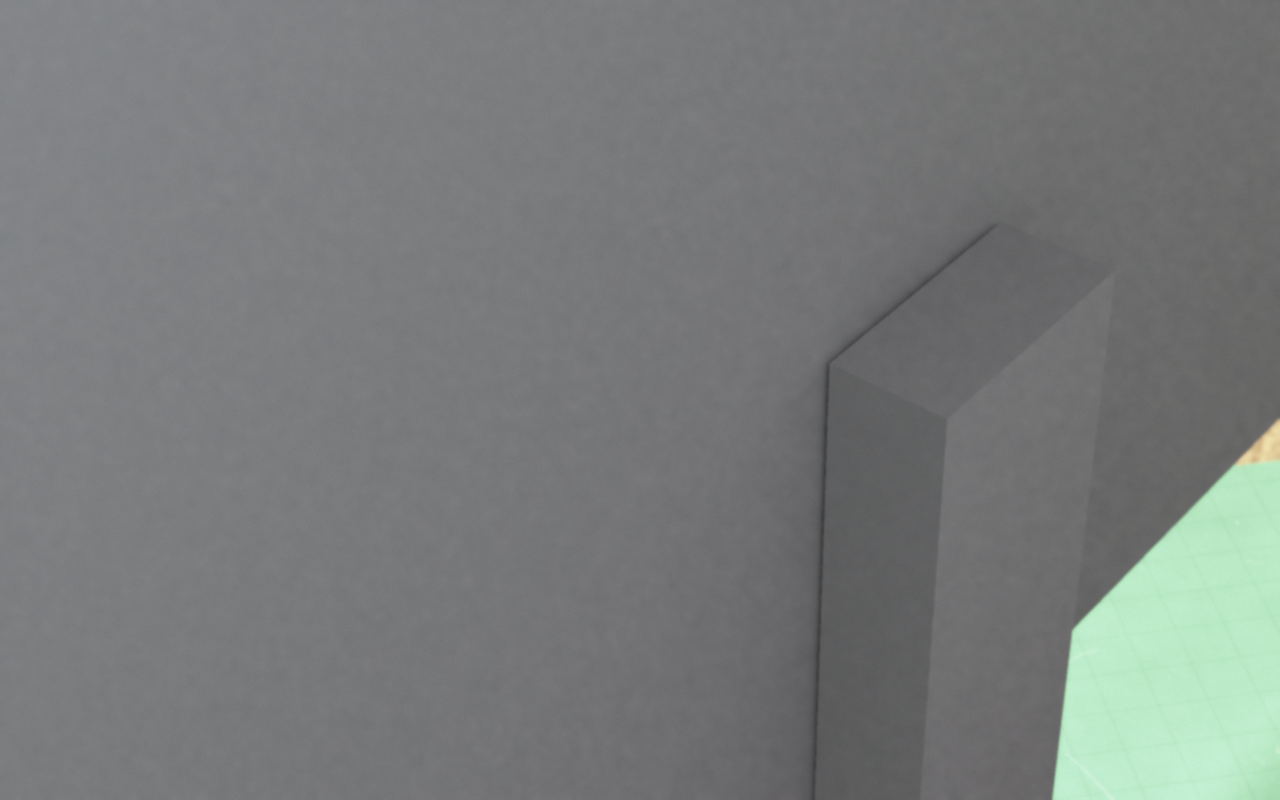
The depth of point (1181, 478) is 63.2 cm.
The depth of point (876, 173) is 44.8 cm.
The depth of point (1024, 279) is 47.7 cm.
The depth of point (867, 363) is 45.8 cm.
The depth of point (494, 40) is 34.8 cm.
The depth of point (350, 211) is 33.8 cm.
The distance from the camera to point (1120, 541) is 61.6 cm.
